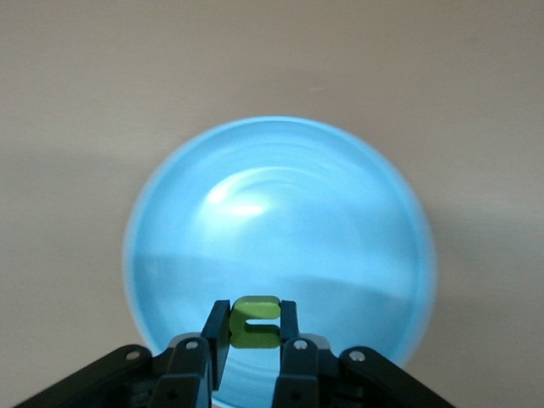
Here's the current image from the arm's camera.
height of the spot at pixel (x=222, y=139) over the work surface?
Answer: 2.0 centimeters
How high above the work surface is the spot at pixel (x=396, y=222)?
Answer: 1.8 centimeters
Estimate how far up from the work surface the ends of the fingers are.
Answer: 7.7 centimeters
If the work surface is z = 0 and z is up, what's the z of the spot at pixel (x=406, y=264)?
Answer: 1.9 centimeters
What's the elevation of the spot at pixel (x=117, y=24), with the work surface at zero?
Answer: 0.0 centimeters
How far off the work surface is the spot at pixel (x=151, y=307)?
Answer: 1.9 centimeters
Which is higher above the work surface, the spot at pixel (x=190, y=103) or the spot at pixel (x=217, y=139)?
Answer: The spot at pixel (x=217, y=139)
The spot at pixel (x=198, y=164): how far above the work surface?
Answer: 1.7 centimeters
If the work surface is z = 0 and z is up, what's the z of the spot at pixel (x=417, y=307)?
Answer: 2.5 centimeters
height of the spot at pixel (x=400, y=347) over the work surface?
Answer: 2.5 centimeters
